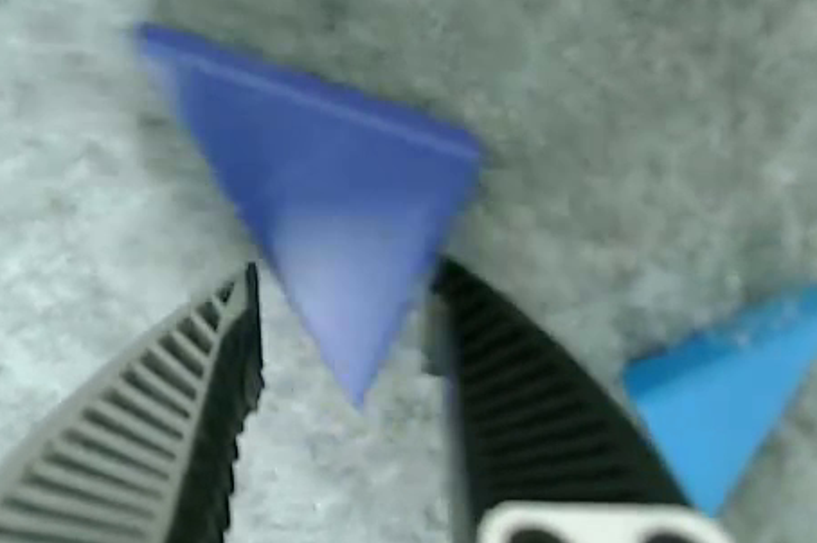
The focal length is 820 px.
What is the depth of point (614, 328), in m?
0.132
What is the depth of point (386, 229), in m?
0.115
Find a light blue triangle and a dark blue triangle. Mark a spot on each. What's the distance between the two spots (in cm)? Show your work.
Light blue triangle: pixel (727, 385), depth ≈ 13.0 cm
Dark blue triangle: pixel (323, 160), depth ≈ 11.1 cm
Difference in the image plane ≈ 7.3 cm
Depth difference = 13.0 - 11.1 = 1.9 cm
Total distance = sqrt(difference in the image plane^2 + depth difference^2) = sqrt(7.3^2 + 1.9^2) = 7.5 cm
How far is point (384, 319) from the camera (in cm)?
12.2
